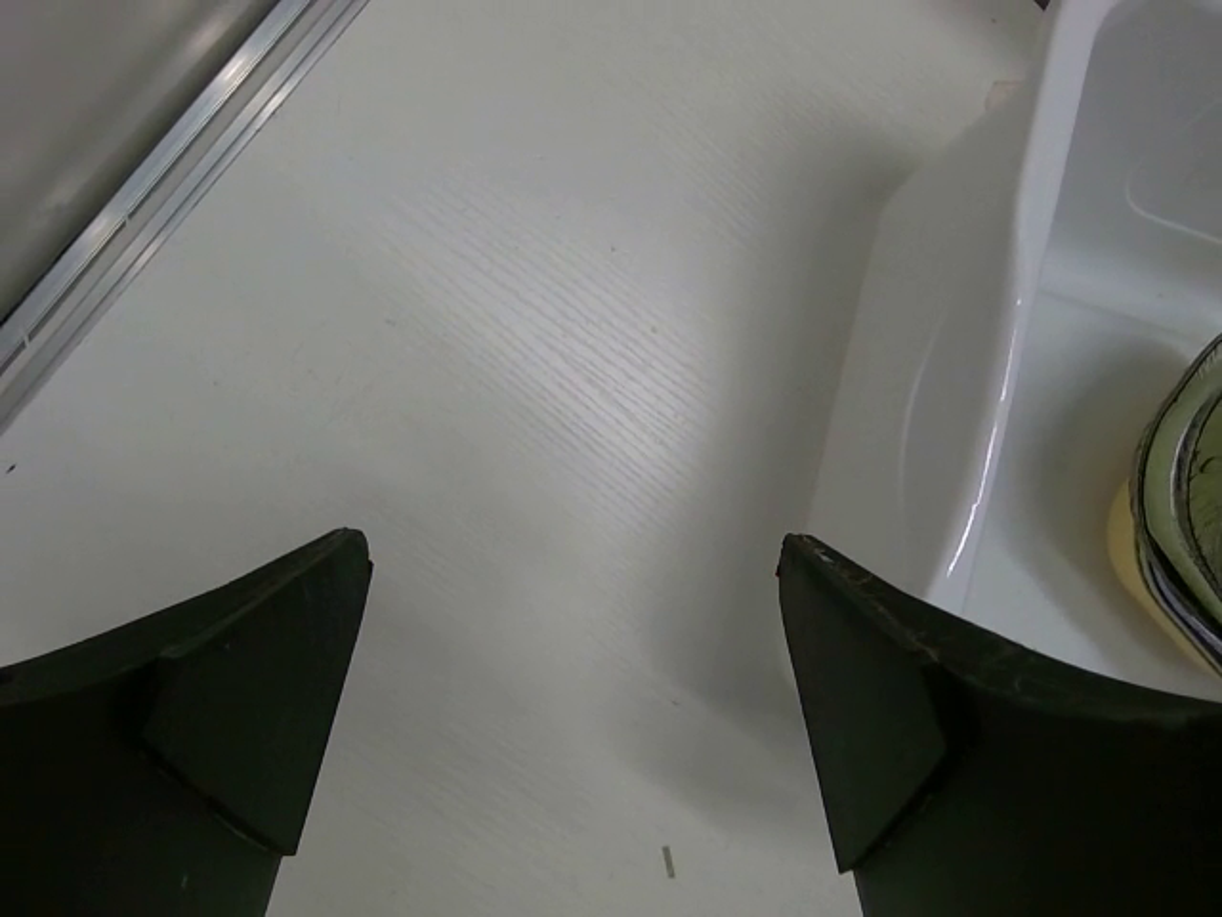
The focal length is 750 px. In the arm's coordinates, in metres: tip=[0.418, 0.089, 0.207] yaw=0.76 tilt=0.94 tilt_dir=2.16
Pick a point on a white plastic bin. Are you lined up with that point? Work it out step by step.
White plastic bin: pixel (986, 329)
Where the gripper would land if lowered straight down: (494, 518)
Offset right in the image ≈ 0.138 m
Offset up in the image ≈ 0.062 m
Image right, in the arm's axes = (cos(yaw), sin(yaw)) = (cos(0.76), sin(0.76)) = (0.725, 0.689)
Image up, in the arm's axes = (-sin(yaw), cos(yaw)) = (-0.689, 0.725)
Move = offset right · image right + offset up · image up = 0.138 · (0.725, 0.689) + 0.062 · (-0.689, 0.725) = (0.057, 0.140) m
Target = tip + move = (0.418, 0.089) + (0.057, 0.140) = (0.475, 0.229) m
Distance to move = √(0.057² + 0.140²) = 0.151 m
Lined up (within 0.02 m)? 0.151 ≥ 0.02, so no
